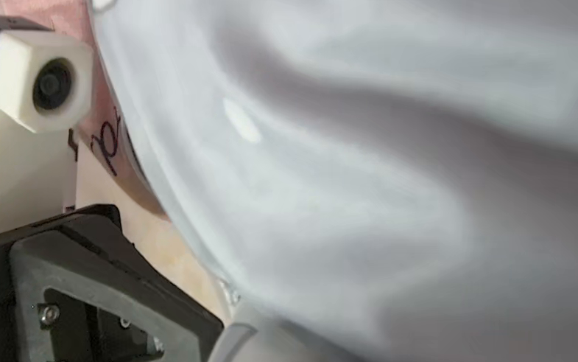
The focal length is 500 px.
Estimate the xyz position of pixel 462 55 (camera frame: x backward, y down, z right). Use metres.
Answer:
(-0.061, -0.013, 0.018)

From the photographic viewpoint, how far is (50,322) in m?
0.16

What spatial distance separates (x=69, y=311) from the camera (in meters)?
0.17

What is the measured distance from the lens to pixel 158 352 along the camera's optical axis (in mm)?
158

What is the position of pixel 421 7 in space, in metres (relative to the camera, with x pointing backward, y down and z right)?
(-0.061, -0.018, 0.014)

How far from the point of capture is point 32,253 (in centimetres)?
16.3

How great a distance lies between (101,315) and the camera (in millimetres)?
183

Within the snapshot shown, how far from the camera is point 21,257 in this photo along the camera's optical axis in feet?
0.53

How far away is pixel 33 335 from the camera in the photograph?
0.539 ft

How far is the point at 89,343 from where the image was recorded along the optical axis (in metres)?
0.18

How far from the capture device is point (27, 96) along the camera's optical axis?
0.539ft
